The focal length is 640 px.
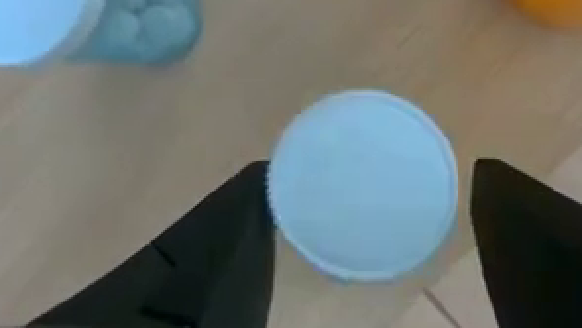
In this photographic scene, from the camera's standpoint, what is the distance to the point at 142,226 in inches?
6.31

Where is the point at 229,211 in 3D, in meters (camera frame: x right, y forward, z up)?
(-0.008, 0.086, -0.006)

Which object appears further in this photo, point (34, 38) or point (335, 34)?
point (335, 34)

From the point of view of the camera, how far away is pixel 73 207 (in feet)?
0.534

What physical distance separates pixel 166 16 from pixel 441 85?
0.063 metres

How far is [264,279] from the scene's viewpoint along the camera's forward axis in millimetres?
92

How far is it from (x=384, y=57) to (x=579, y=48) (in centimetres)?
4.4

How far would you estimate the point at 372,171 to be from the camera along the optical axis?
0.301ft

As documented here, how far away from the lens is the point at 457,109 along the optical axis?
14.3cm

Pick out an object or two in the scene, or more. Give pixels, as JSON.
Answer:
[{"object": "upright white-capped clear bottle", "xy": [364, 183]}]

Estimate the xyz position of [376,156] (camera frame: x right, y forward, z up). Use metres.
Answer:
(0.012, 0.092, 0.001)

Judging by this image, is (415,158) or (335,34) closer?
(415,158)

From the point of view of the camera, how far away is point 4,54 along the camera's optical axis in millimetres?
96

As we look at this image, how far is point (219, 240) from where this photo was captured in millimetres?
77

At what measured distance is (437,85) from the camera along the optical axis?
14.4 cm

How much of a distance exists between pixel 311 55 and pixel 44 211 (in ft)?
0.253

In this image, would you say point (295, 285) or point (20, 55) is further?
point (295, 285)
